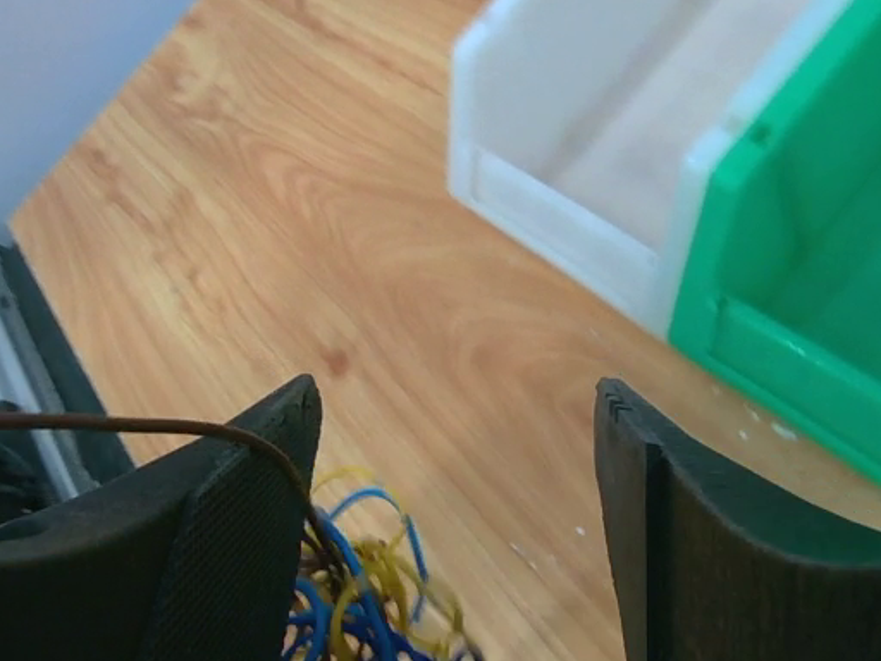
From the tips of the fingers, how far forward along the approach axis is the white bin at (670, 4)?
Answer:
Looking down the gripper's axis, the fingertips are behind the white bin by 23.8 cm.
How far must I translate sideways so my jaws align with the white bin?
Answer:
With respect to the gripper tips, the lateral displacement of the white bin is 8.7 cm to the right.
